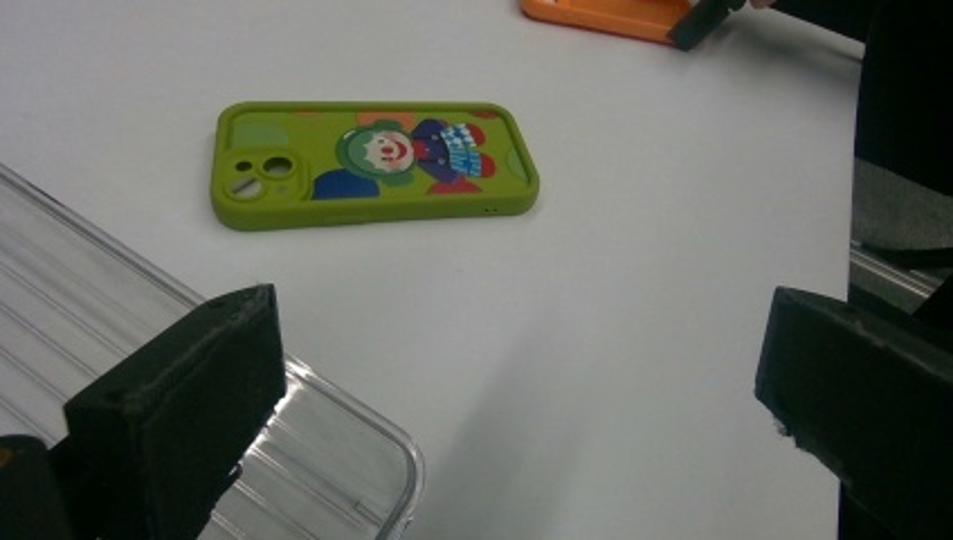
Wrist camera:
1. I need the actual distance from the orange case at (637, 23) to the green case at (322, 163), not the on-screen one. Reply in plain English.
About 28.7 cm.
2. Looking at this photo, is the orange case at (637, 23) or the green case at (322, 163) farther from where the picture was taken? Reply in plain English.
That would be the orange case.
3. The green case at (322, 163) length? Reply in plain English.
Probably 14.7 cm.
